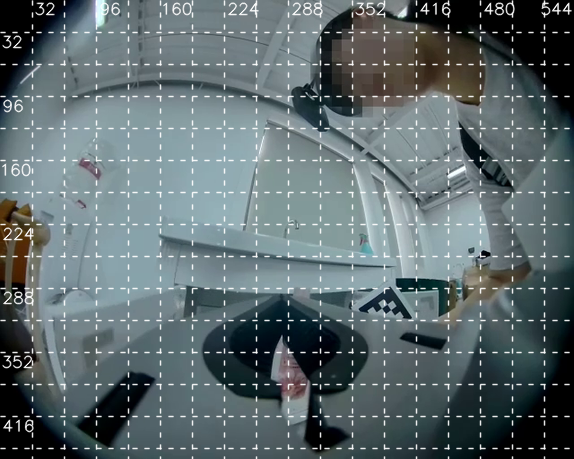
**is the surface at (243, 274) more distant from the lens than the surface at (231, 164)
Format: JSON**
{"answer": false}

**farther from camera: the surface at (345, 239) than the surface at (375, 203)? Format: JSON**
{"answer": false}

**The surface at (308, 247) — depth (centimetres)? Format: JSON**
{"answer_cm": 39.5}

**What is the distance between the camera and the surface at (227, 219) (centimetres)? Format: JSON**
{"answer_cm": 79.3}

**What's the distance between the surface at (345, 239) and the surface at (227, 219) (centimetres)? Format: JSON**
{"answer_cm": 119.5}

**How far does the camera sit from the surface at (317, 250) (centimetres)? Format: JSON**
{"answer_cm": 40.9}

